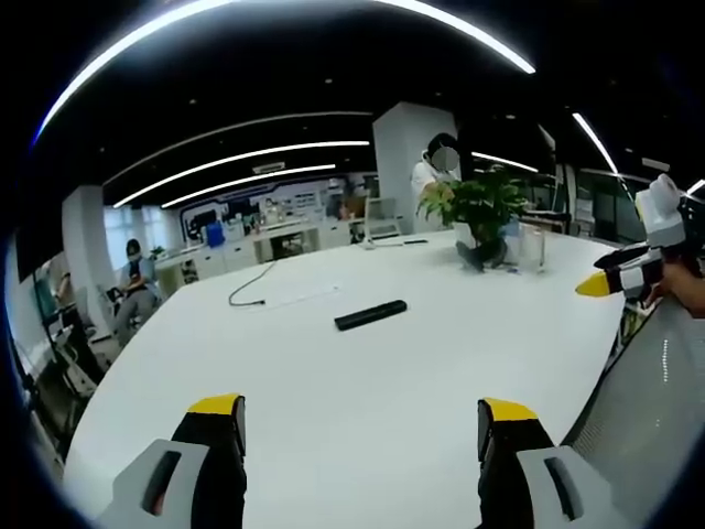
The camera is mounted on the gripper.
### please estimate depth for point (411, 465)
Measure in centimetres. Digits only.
16.9

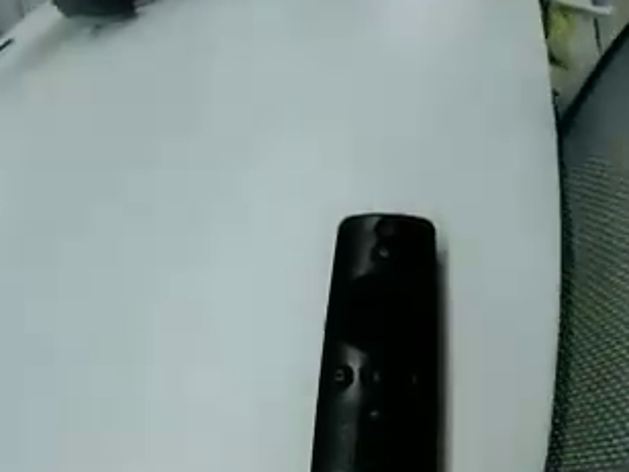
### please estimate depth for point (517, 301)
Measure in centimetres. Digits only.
14.8

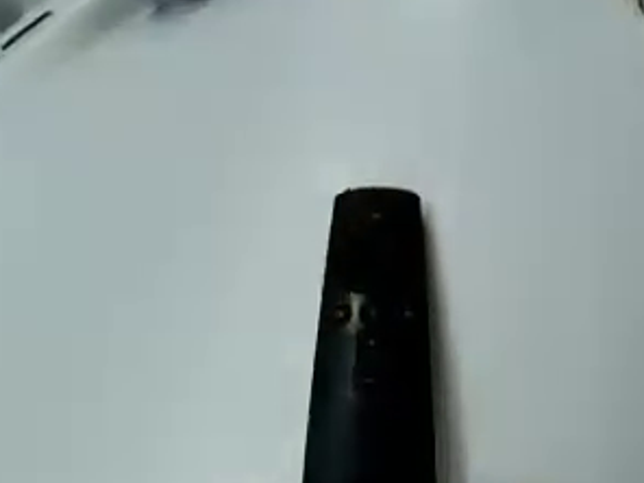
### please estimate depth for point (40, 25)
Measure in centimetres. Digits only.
65.6

